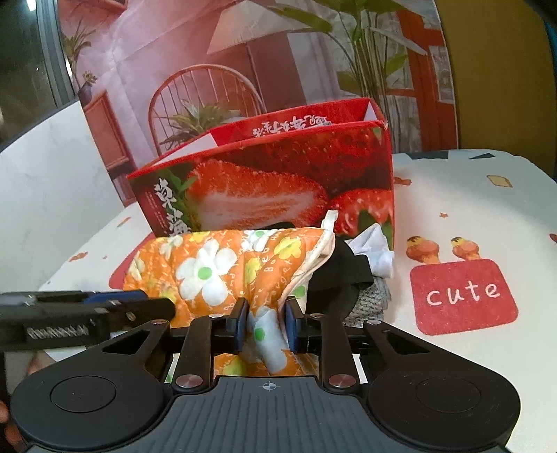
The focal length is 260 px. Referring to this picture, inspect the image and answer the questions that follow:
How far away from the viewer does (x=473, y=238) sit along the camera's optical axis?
21.6 cm

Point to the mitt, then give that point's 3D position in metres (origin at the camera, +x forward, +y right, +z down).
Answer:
(223,268), at (0.174, -0.030, 0.017)

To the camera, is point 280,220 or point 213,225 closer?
point 280,220

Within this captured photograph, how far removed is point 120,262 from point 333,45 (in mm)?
665

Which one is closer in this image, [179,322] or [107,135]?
[179,322]

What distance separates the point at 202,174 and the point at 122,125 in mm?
793

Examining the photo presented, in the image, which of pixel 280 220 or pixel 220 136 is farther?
pixel 220 136

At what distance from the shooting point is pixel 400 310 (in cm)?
18.6

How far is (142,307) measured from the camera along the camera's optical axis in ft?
0.51

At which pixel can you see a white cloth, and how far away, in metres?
[376, 251], 0.196 metres

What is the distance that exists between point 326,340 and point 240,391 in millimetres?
34

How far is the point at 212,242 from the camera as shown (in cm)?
19.2

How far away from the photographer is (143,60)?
0.61 meters

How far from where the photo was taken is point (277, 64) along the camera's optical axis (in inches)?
21.84

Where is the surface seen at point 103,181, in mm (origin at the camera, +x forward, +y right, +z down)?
(1080, -814, -306)

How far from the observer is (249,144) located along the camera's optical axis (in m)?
0.22

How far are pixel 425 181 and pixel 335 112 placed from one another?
0.18 meters

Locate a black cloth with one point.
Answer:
[334,279]

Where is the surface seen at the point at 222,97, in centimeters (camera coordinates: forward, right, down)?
(65.0, -12.8, -41.1)

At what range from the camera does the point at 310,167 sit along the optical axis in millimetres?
219
